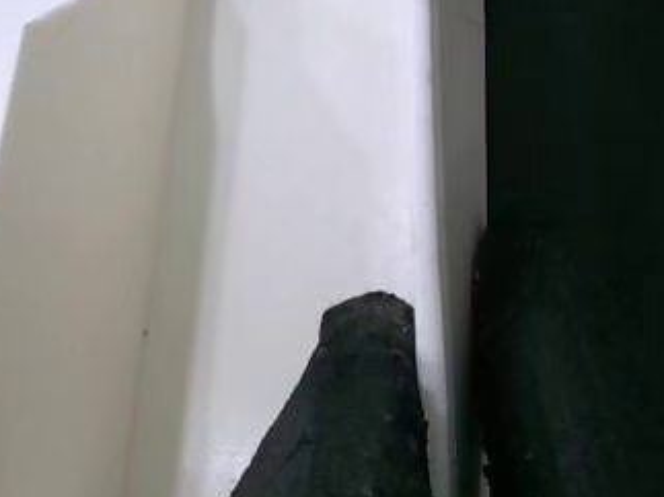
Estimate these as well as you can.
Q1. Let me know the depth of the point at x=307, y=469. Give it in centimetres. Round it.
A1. 6 cm

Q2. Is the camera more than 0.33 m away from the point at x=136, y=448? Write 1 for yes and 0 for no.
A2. 0

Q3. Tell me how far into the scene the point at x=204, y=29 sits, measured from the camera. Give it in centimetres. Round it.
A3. 15 cm

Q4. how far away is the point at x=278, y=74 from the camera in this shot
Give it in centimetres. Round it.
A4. 14 cm

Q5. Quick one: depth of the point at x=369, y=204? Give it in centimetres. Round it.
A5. 12 cm

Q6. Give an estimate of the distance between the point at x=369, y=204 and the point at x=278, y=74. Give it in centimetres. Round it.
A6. 3 cm

